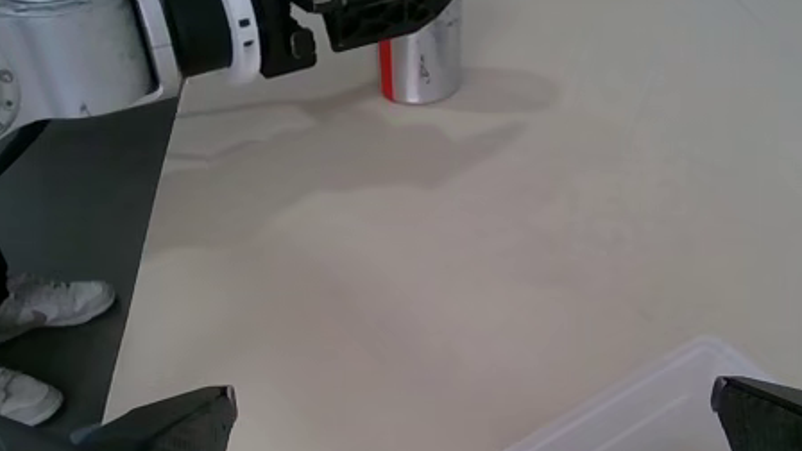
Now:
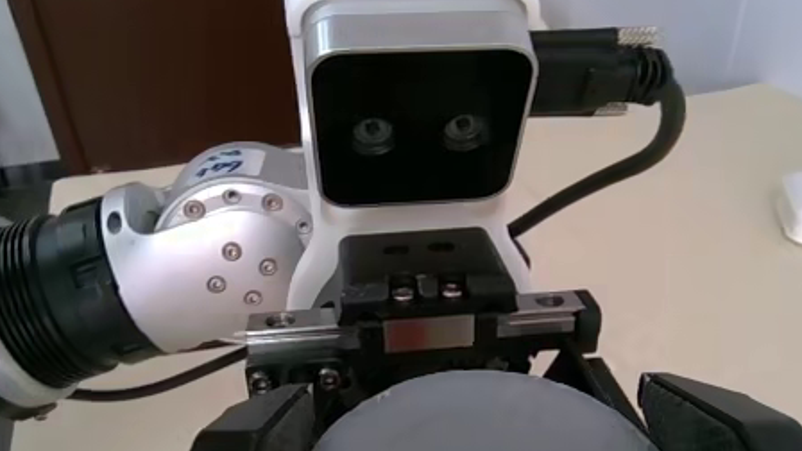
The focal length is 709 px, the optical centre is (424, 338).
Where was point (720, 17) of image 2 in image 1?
out of view
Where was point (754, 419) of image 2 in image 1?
on the gripper
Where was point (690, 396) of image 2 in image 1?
on the gripper
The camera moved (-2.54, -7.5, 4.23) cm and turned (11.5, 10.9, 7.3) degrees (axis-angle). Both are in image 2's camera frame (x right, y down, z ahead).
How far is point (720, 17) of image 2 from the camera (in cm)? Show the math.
Match in image 1: out of view, so can't triangulate
Estimated depth ~ 84.1 cm
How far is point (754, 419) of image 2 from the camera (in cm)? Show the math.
Match in image 1: it moves with the camera, so can't triangulate
Estimated depth ~ 7.6 cm
